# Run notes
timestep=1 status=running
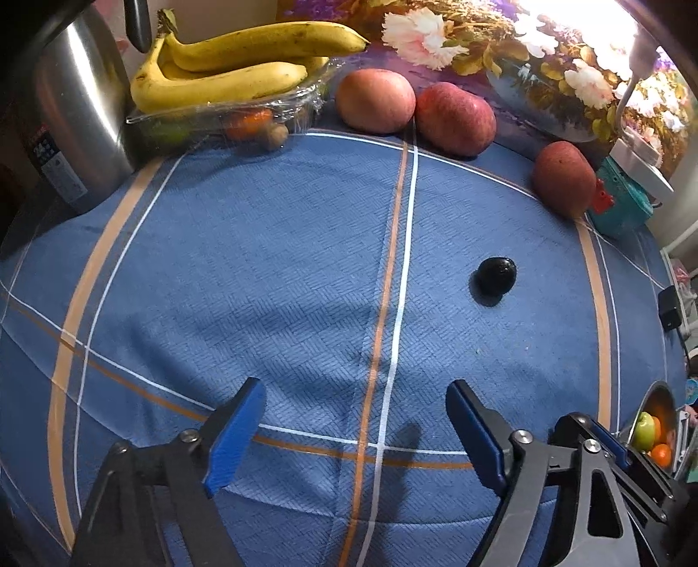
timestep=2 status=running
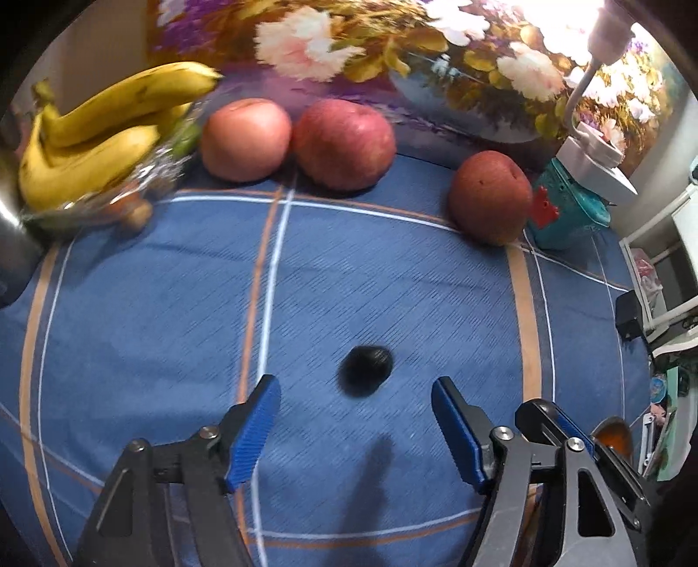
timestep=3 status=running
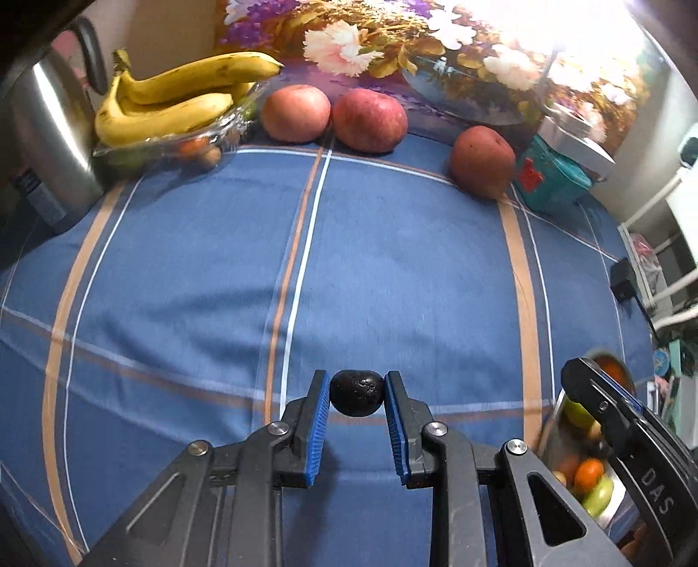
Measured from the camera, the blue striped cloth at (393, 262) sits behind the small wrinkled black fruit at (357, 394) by 10.0cm.
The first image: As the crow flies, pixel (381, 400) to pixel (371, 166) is 16.5cm.
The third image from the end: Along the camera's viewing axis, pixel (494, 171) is 21.0cm out.
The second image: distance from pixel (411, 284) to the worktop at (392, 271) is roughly 1.6cm
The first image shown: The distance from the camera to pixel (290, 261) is 15.1cm.
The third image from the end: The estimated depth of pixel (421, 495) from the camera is 11.3cm.
